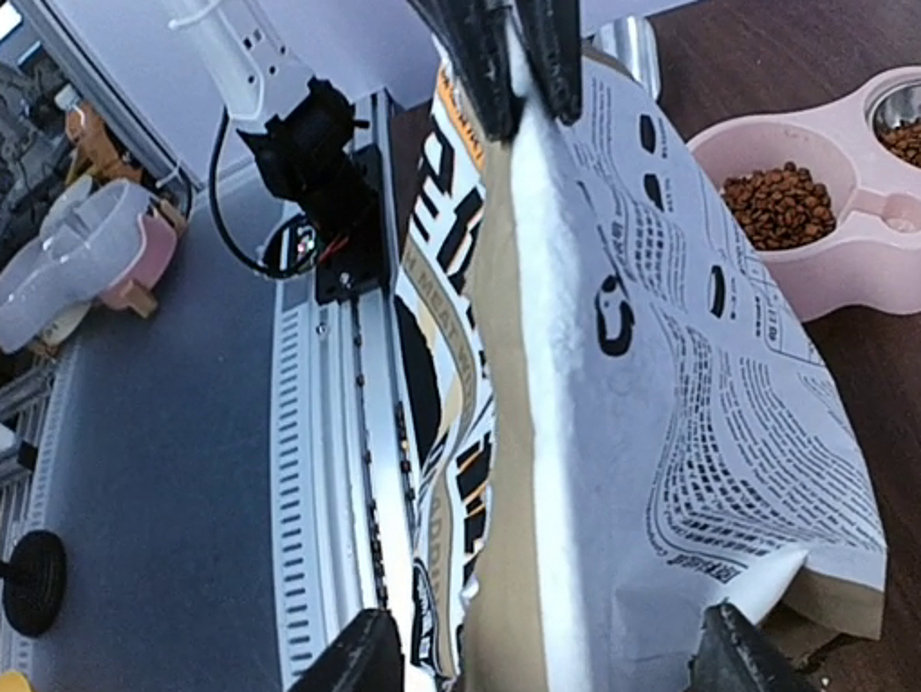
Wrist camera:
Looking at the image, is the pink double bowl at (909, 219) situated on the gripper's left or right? The pink double bowl at (909, 219) is positioned to the gripper's right.
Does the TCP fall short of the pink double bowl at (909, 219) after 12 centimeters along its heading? Yes
